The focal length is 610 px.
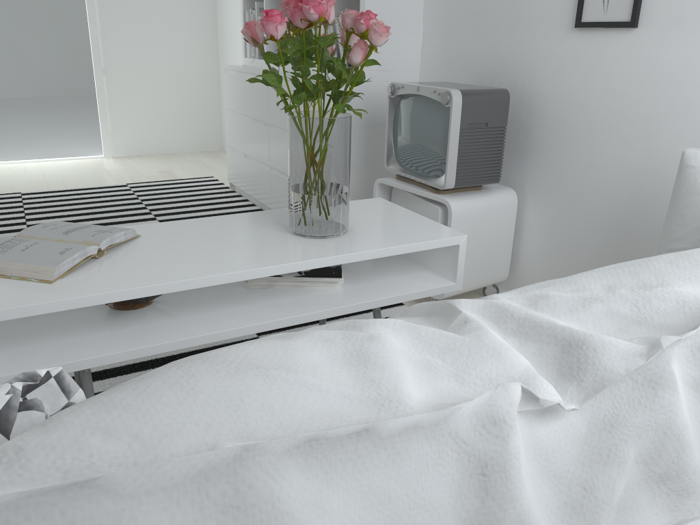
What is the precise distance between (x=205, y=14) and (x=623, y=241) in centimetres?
436

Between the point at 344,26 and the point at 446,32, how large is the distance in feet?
4.09

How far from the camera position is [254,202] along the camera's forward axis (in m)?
3.90

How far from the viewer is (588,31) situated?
200cm

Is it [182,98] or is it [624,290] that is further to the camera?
[182,98]

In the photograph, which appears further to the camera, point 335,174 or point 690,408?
point 335,174

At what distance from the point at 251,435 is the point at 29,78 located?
10994 millimetres

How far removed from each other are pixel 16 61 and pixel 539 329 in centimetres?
1094

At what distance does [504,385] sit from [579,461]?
0.07 meters

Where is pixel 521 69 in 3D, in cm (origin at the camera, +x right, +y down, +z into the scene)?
(65, -73, 228)

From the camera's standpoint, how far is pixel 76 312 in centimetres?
144

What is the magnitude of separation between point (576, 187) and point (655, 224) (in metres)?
0.32

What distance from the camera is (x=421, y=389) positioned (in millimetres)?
284

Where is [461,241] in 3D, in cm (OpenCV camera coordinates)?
(30, -6, 163)

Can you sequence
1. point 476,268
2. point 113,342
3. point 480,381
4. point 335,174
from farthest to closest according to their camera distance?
1. point 476,268
2. point 335,174
3. point 113,342
4. point 480,381

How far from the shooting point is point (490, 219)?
7.49ft

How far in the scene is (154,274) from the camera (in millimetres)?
1314

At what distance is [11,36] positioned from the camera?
9253 mm

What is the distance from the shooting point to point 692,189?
1480 millimetres

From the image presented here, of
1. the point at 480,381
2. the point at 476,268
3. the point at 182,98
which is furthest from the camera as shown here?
the point at 182,98

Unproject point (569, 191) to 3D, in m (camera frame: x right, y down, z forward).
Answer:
(0.78, -0.25, 2.16)

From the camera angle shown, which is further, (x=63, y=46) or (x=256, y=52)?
(x=63, y=46)

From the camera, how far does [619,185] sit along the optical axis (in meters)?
1.98
